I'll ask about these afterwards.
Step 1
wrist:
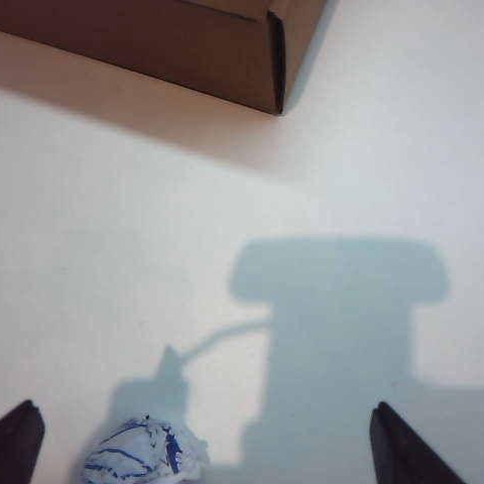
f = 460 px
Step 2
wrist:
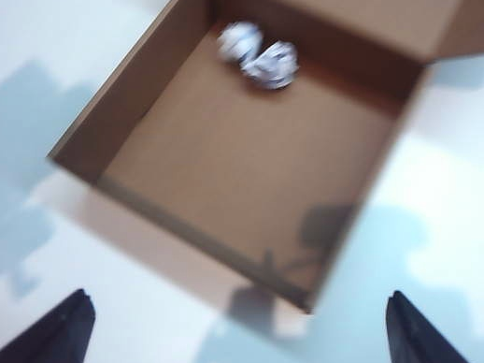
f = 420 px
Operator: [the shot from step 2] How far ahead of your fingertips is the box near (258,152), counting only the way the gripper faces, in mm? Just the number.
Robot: 227
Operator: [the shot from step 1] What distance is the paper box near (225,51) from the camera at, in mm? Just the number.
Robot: 169
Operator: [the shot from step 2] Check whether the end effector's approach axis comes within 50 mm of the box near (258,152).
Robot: no
